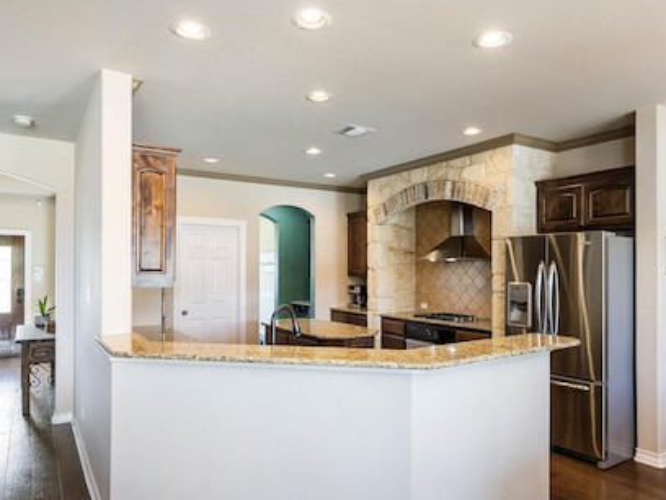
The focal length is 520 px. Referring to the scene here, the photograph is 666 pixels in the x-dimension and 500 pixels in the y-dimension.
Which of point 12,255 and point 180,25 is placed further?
point 12,255

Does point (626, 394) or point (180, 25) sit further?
point (626, 394)

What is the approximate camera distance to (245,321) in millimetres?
6653

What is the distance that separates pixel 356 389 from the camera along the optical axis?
2.32 metres

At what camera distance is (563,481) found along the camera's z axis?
3.37 meters

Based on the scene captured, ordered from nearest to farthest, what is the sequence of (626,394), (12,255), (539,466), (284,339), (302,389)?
(302,389), (539,466), (626,394), (284,339), (12,255)

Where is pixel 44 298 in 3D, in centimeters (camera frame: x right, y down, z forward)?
(-435, 73, 811)

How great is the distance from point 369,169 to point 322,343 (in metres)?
2.30

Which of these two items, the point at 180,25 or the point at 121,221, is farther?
the point at 121,221

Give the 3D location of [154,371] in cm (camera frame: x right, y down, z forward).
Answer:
(-85, 58, 252)

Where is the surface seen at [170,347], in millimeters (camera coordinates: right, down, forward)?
(-807, 486, 2643)

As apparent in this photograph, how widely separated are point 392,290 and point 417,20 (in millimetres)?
4196

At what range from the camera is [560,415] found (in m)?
3.89

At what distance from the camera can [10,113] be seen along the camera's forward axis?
12.8 ft

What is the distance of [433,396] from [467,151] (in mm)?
3149

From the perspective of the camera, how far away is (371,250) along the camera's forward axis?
6260mm

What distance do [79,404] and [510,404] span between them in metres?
3.21

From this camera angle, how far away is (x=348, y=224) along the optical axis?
7.30 meters

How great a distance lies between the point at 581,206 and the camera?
423cm

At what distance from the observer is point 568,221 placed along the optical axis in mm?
4328

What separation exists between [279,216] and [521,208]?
4.83 meters

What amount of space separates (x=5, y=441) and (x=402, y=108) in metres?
4.01

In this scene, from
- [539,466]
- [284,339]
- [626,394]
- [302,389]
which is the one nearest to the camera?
[302,389]
